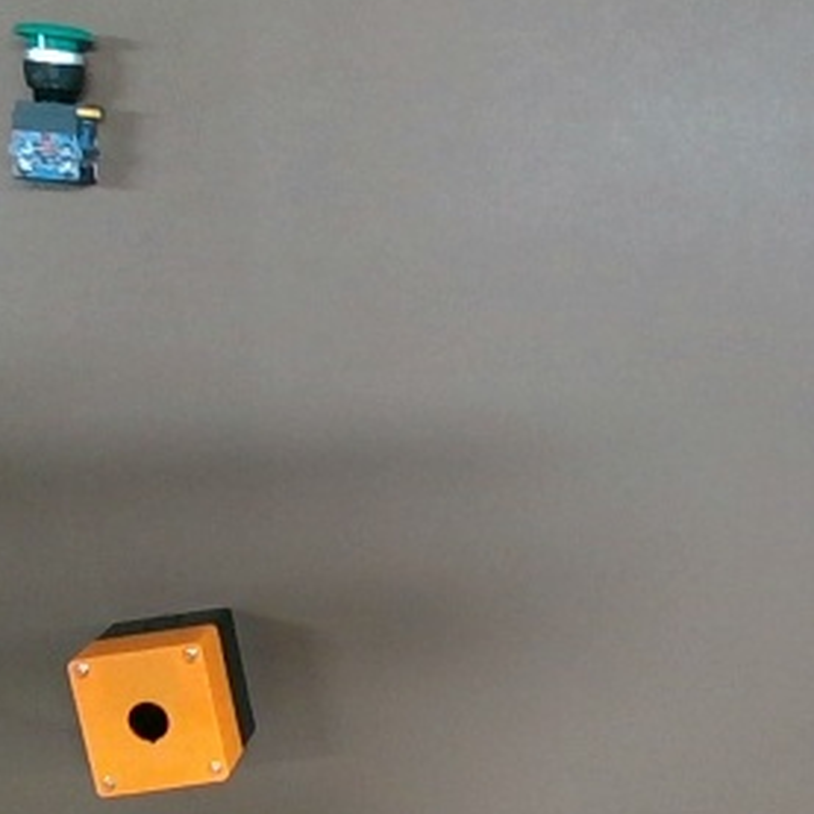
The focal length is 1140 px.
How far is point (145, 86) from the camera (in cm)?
60.4
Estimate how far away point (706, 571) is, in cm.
65.2
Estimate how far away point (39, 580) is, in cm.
65.0
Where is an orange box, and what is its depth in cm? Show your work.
Pixel: (160, 689)
Edges: (79, 720), (244, 688)
Span in the image = √((244 - 79)² + (720 - 688)²) = 168 px
True span ≈ 8.6 cm
Distance from the camera = focal length · true span / span in the image = 1140 · 8.6 / 168 = 58.4 cm
